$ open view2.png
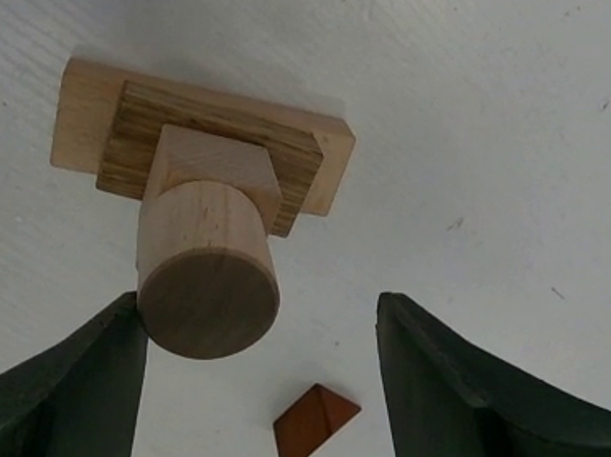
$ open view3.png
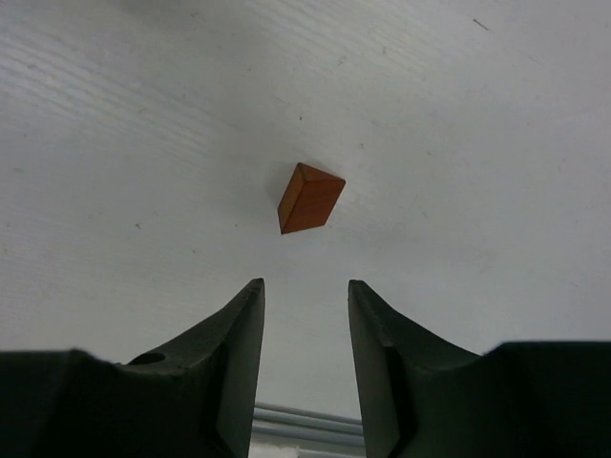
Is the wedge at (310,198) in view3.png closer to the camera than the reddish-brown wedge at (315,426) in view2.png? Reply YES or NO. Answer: YES.
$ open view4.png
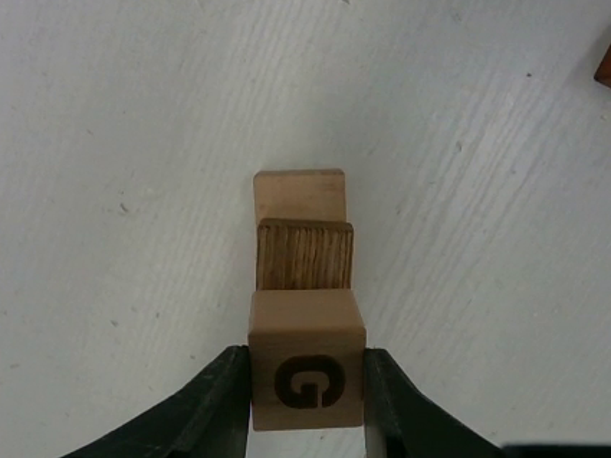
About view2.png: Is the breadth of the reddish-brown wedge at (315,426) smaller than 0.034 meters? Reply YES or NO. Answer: YES.
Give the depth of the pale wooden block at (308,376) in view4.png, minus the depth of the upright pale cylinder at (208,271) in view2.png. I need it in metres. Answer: 0.023 meters.
